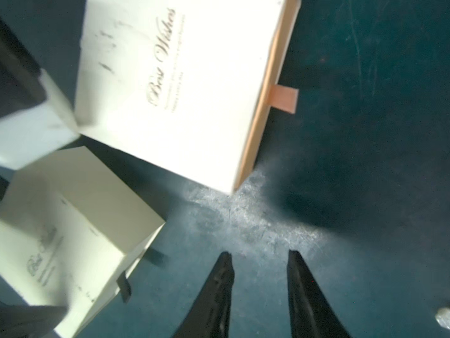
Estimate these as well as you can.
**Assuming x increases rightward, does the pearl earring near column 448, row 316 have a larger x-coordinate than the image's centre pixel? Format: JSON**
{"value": "yes"}

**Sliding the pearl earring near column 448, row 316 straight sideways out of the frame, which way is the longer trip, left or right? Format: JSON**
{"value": "left"}

